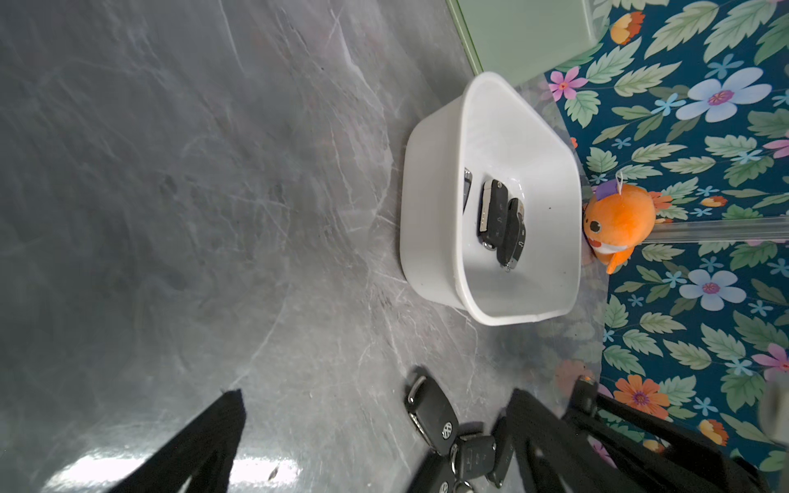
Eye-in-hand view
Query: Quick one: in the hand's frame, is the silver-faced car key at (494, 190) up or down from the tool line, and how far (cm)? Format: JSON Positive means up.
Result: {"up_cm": 1.0}
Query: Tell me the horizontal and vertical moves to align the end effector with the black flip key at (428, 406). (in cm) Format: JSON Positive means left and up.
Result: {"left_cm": -3.7, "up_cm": -11.4}
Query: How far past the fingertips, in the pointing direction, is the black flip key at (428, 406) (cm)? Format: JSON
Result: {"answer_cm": 7.9}
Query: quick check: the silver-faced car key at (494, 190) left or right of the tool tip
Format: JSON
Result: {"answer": "right"}
